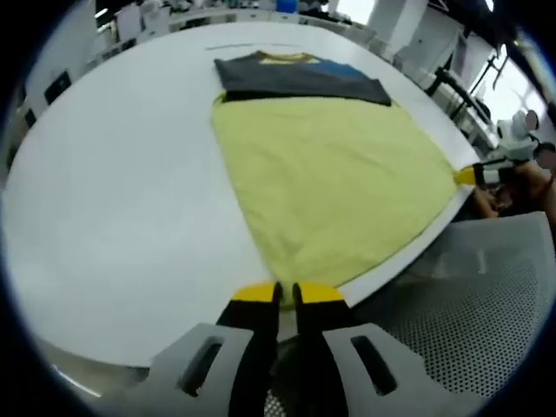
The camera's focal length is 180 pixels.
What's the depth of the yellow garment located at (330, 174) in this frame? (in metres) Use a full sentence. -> The yellow garment located at (330, 174) is at a depth of 0.169 m.
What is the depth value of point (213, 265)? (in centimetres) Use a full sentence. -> Relative to the camera, point (213, 265) sits at a depth of 11.7 cm.
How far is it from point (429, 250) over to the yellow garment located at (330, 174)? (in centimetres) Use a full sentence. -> Between point (429, 250) and the yellow garment located at (330, 174), the distance is 14.1 cm.
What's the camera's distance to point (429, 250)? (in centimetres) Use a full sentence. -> In camera coordinates, point (429, 250) has a depth of 15.1 cm.
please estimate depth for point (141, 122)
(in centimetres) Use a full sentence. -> The depth of point (141, 122) is 16.9 cm.
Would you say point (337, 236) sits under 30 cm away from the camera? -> yes
